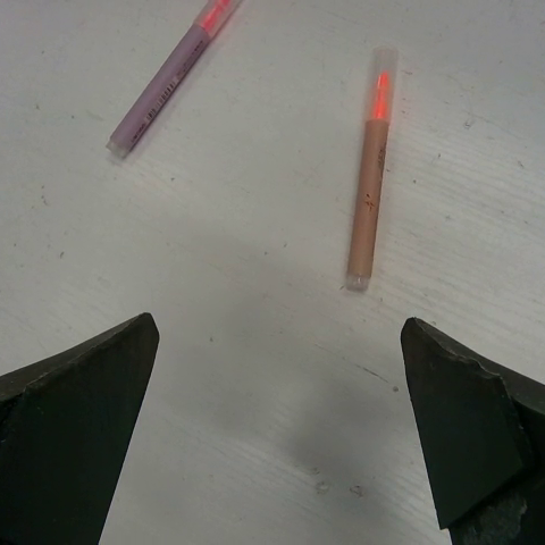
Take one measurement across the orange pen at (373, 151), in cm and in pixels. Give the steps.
Physical size ~ 12.5 cm
Endpoints: (357, 289), (386, 48)
Size in the image = sqrt((386 - 357)**2 + (289 - 48)**2) = 243 px
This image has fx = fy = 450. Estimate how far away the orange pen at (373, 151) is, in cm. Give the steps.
Depth = focal length * physical size / size in the image = 450 * 12.5 / 243 = 23.1 cm
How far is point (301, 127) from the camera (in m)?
0.23
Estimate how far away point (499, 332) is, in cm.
19.9
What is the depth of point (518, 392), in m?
0.09
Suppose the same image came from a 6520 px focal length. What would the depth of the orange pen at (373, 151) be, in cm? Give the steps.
Depth = focal length * physical size / size in the image = 6520 * 12.5 / 243 = 335.4 cm
